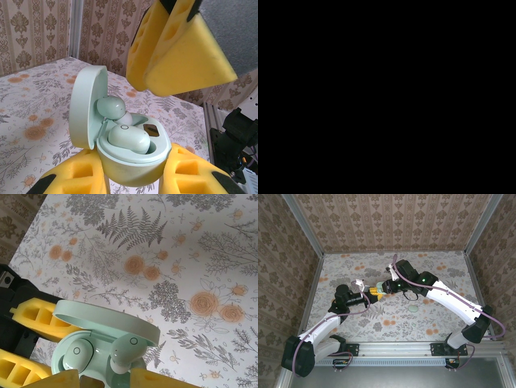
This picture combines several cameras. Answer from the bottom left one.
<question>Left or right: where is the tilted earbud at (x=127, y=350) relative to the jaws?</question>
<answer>right</answer>
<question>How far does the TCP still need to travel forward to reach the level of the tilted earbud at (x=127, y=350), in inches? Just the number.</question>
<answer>0.6</answer>
